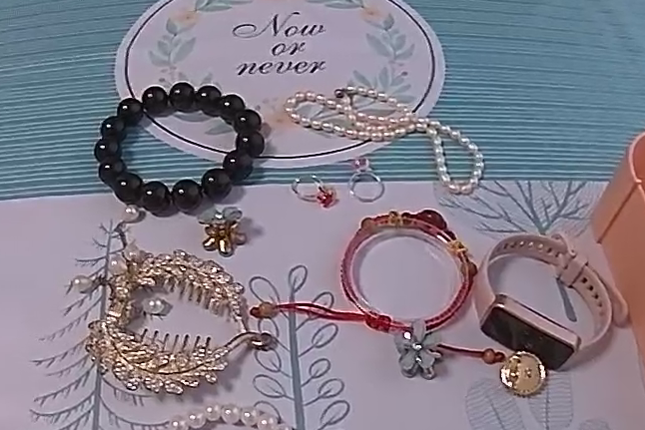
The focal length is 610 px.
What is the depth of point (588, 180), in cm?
31.7
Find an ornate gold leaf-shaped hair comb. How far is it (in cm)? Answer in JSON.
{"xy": [161, 364], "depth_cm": 24.5}
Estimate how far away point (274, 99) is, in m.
0.34
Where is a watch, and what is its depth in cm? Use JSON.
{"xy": [510, 323], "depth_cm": 24.8}
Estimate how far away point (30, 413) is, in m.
0.24
